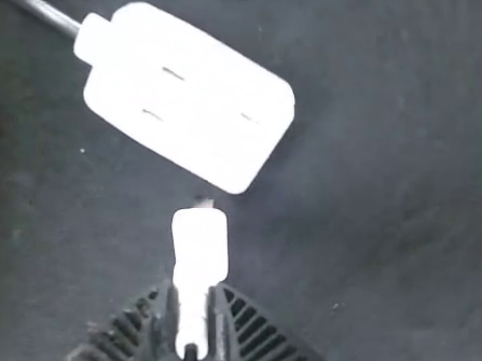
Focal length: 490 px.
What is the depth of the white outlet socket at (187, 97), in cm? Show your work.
Real size ≈ 5.7 cm
Edges: (79, 32), (273, 148)
Size in pixels = √((273 - 79)² + (148 - 32)²) = 226 px
Depth = focal length × real size / size in pixels = 490 × 5.7 / 226 = 12.4 cm
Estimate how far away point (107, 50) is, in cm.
12.0
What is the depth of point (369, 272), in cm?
16.5
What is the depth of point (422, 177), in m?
0.15
